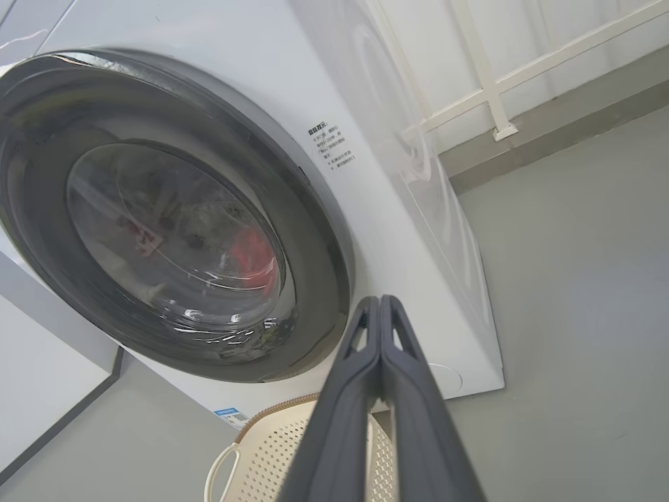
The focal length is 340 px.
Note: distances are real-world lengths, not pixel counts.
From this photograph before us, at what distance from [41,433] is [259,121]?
1948mm

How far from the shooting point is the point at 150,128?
0.33 metres

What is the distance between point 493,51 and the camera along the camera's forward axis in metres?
0.89

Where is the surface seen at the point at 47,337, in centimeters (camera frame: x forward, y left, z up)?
(144.6, 117.2, -35.4)

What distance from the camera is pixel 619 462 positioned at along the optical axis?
355 millimetres

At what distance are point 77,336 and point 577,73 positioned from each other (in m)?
2.15

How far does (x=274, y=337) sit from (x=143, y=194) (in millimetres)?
266

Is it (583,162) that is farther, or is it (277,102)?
(583,162)

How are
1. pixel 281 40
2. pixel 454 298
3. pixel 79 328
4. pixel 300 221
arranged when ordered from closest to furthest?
pixel 281 40 < pixel 300 221 < pixel 454 298 < pixel 79 328

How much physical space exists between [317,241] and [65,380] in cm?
172.3

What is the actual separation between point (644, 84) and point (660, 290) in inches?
25.59

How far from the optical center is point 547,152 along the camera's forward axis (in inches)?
34.92

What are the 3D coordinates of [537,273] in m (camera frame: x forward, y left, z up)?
(0.633, -0.399, -0.045)

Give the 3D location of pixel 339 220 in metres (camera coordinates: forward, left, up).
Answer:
(0.348, -0.005, 0.031)

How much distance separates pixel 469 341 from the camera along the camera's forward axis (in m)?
0.44

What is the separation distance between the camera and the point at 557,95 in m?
0.97

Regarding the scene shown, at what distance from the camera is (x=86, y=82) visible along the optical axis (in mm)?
299

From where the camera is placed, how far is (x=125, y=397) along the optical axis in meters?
1.38

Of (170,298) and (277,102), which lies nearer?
(277,102)

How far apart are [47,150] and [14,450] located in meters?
1.83

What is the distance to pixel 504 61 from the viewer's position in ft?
2.93

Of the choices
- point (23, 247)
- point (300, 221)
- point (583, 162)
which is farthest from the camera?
point (583, 162)
